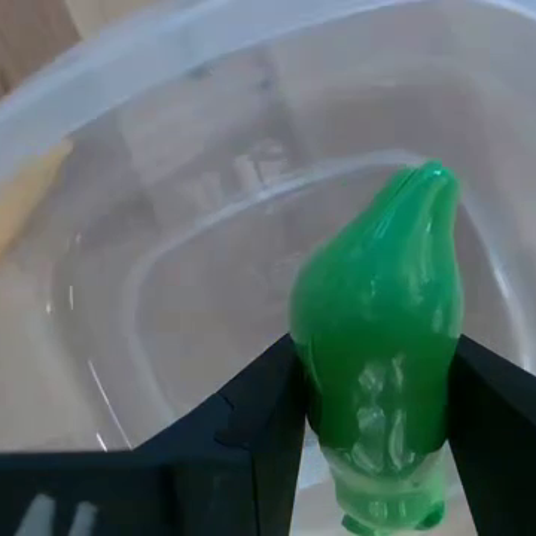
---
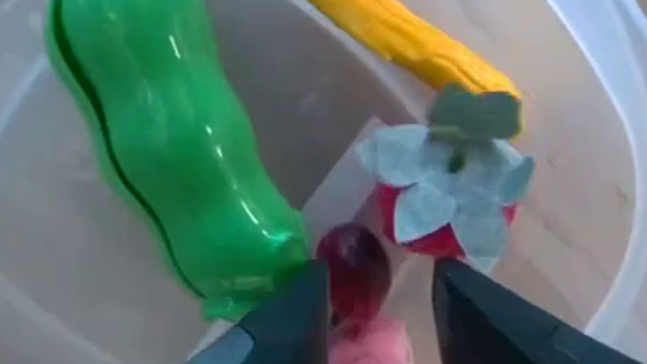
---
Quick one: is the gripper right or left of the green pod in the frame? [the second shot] right
